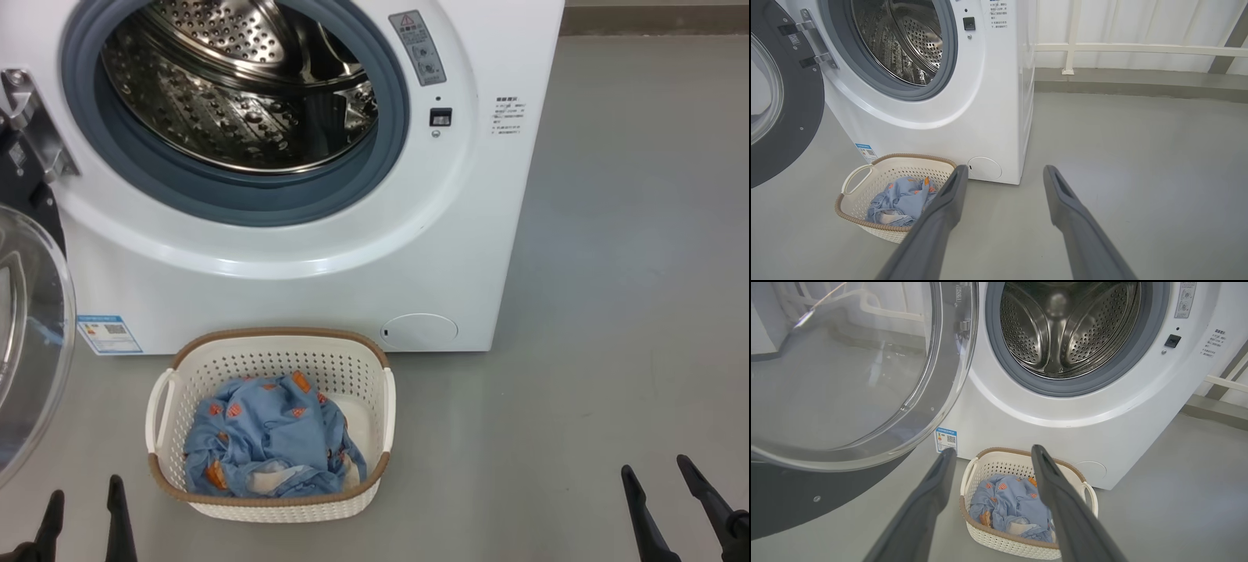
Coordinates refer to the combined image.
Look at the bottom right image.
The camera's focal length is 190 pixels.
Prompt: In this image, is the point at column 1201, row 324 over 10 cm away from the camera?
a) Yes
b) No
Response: a)

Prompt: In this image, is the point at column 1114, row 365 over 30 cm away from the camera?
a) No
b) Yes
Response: b)

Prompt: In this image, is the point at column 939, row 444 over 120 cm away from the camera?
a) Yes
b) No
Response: b)

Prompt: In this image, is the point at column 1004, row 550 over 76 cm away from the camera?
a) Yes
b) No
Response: b)

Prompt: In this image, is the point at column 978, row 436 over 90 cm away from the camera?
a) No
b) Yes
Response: a)

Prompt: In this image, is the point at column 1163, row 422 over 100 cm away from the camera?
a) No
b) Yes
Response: a)

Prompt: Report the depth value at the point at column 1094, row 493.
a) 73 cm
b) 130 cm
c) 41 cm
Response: c)

